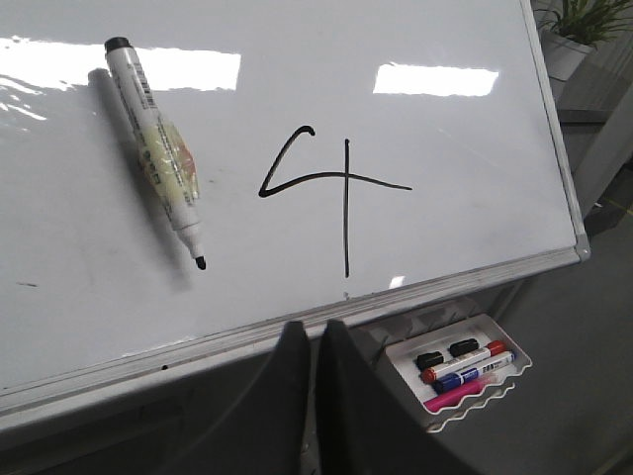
Now determine: the spot at (44, 49) or the spot at (482, 215), which is farther from the camera? -> the spot at (482, 215)
Now determine: the spot at (135, 82) or the spot at (310, 312), which is farther from the camera? -> the spot at (310, 312)
Now determine: the spot at (13, 124) or the spot at (480, 84), which is farther from the camera? -> the spot at (480, 84)
how far away is the spot at (247, 58) from the camera in this shot
Round it. Write numbers in words. -> thirty-three centimetres
Calculate the distance from the spot at (310, 312) to the spot at (247, 58). Round it. Write numbers in words. -> eighteen centimetres
